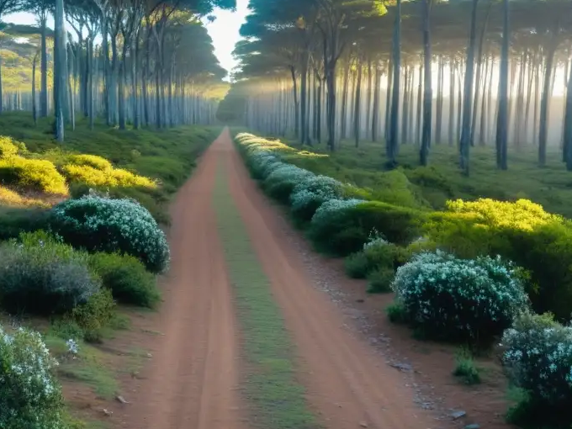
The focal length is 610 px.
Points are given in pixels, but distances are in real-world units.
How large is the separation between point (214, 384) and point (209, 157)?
36051 millimetres

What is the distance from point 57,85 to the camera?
29530 mm

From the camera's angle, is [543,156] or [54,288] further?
[543,156]

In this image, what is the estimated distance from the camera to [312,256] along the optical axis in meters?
14.4

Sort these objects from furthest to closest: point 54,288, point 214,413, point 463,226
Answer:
point 463,226
point 54,288
point 214,413

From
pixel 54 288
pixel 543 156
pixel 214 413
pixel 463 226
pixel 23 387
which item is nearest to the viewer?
pixel 23 387

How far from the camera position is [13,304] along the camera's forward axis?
7.83 metres

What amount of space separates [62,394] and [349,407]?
2927 millimetres

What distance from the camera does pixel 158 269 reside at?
11871 mm

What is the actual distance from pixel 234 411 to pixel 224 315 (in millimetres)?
3348

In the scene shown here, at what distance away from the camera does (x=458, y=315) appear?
8772 millimetres

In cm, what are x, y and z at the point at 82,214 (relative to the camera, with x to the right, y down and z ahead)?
(-410, -1, 1209)

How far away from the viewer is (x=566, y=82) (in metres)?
57.8

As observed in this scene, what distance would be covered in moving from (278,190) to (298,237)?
6396mm

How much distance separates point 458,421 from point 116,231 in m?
7.31

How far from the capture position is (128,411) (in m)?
6.10

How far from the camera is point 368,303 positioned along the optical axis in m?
10.6

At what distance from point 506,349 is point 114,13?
40.9m

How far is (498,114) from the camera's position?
122 ft

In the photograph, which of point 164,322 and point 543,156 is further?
point 543,156

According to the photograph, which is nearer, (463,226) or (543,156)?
(463,226)

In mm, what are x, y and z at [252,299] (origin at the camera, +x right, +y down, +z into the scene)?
(-578, 1461, 10494)

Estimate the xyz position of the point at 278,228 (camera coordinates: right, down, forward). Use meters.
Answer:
(-0.22, 0.40, 17.66)
